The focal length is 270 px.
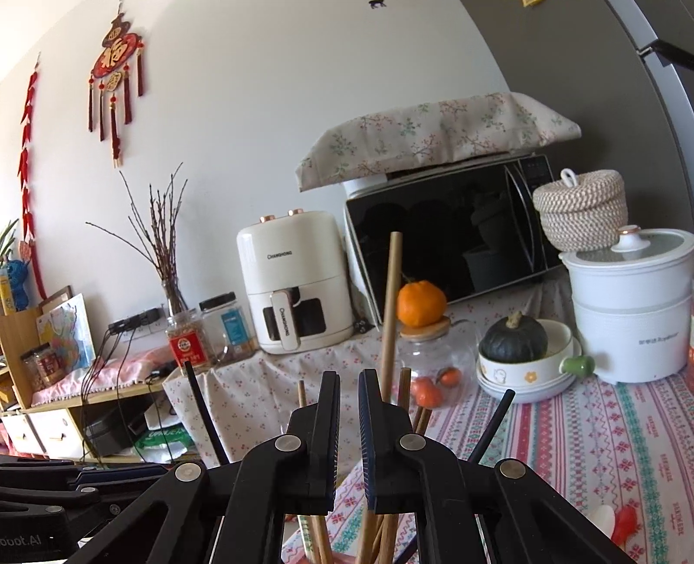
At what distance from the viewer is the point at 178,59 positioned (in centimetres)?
83.4

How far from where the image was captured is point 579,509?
191 millimetres

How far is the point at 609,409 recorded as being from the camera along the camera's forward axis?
0.29 meters

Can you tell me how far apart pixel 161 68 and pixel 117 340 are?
1.01m

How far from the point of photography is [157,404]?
2.670 ft

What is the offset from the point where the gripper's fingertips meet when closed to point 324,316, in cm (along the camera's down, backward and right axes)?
(1.5, -55.3, -5.2)

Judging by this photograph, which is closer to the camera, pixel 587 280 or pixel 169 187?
pixel 587 280

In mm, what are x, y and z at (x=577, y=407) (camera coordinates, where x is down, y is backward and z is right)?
(157, -334, 313)

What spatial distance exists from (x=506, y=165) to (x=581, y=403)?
47.3cm

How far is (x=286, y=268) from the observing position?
66.0 centimetres

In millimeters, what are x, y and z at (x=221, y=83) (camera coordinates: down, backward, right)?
(-705, -854, -428)

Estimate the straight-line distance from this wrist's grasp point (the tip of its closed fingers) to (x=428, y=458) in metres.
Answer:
0.06

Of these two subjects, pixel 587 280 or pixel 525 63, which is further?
pixel 525 63

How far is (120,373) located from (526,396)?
979 mm

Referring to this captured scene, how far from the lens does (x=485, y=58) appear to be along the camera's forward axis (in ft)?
2.70

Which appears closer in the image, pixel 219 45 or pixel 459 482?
pixel 459 482

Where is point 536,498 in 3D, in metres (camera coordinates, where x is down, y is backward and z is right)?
(0.047, -0.053, 0.043)

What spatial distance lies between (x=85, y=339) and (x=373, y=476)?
1299mm

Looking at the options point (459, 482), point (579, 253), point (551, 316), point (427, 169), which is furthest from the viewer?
point (551, 316)

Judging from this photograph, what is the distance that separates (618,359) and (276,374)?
645 mm

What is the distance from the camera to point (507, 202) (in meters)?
0.59

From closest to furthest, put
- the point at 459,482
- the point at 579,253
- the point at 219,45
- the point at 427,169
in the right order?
the point at 459,482
the point at 579,253
the point at 427,169
the point at 219,45

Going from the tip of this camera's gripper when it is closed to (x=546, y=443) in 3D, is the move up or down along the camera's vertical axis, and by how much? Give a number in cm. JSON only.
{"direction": "down", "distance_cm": 14.8}

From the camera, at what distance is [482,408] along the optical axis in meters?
0.43

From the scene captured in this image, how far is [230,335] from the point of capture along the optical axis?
70.8 cm

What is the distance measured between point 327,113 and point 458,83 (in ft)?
1.47

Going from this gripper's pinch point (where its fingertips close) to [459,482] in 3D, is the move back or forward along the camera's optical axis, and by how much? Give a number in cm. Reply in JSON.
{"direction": "back", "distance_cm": 6.8}
